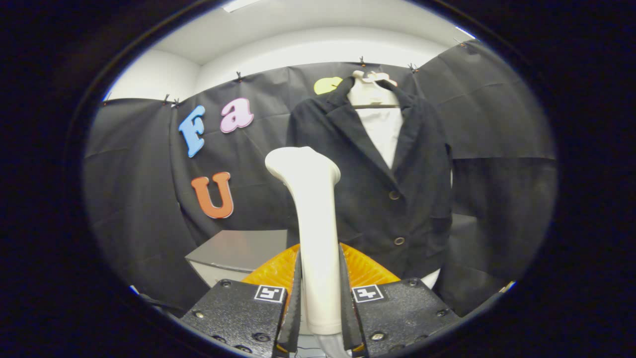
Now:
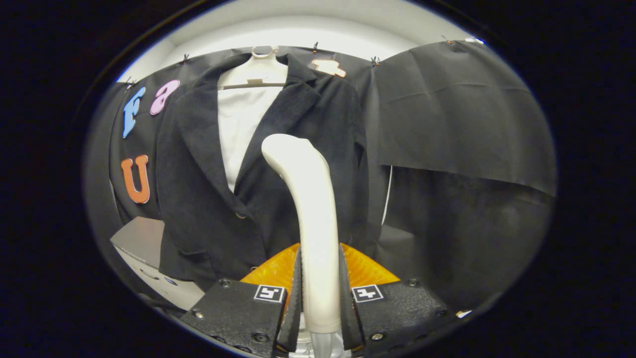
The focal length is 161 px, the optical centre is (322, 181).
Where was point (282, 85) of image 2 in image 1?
[397, 107]
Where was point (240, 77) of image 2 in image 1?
[361, 99]
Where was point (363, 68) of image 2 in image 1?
[407, 76]
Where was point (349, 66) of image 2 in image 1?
[396, 76]
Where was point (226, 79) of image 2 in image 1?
[352, 100]
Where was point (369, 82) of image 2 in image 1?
[415, 87]
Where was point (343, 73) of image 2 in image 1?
[394, 83]
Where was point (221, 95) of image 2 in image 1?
[360, 114]
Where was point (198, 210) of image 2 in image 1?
[369, 198]
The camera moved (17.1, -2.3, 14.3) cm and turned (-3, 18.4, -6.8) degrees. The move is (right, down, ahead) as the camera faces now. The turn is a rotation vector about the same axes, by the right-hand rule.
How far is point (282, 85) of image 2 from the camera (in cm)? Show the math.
Match in image 1: (397, 107)
Lens distortion: too large to triangulate
Depth by eye ≈ 22.9 cm
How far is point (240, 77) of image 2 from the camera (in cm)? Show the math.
Match in image 1: (361, 99)
Lens distortion: too large to triangulate
Depth by eye ≈ 20.5 cm
